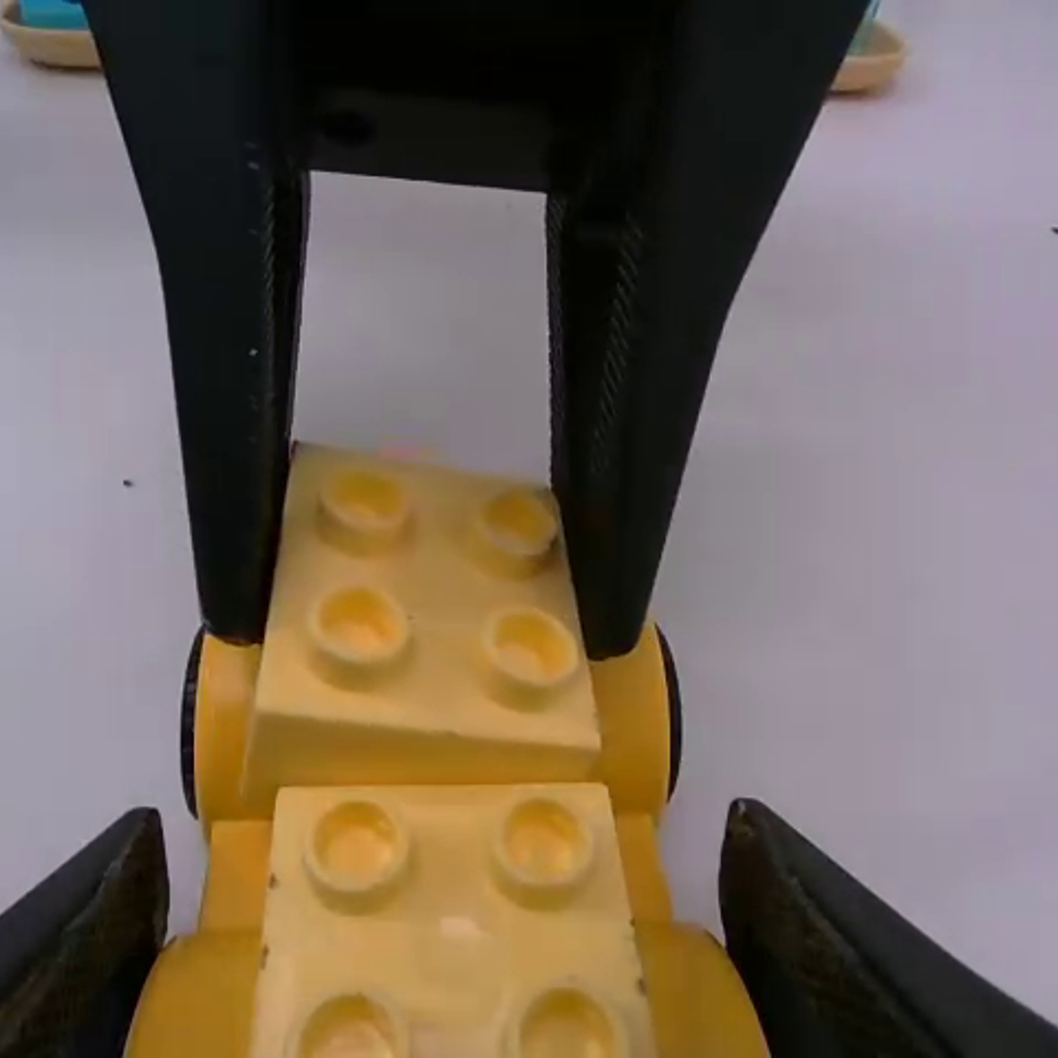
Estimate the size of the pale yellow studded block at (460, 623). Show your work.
Actual size ≈ 3.2 cm
Opposite edges: (267, 623), (576, 623)
Apparent size = 576 - 267 = 309 px
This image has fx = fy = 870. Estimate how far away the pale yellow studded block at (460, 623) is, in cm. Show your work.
Distance from the camera = focal length * actual size / apparent size = 870 * 3.2 / 309 = 9.0 cm
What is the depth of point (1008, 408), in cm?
19.8
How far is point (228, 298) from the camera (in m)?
0.07
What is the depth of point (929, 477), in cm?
17.9
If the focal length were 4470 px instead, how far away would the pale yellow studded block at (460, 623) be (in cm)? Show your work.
Distance from the camera = focal length * actual size / apparent size = 4470 * 3.2 / 309 = 46.3 cm
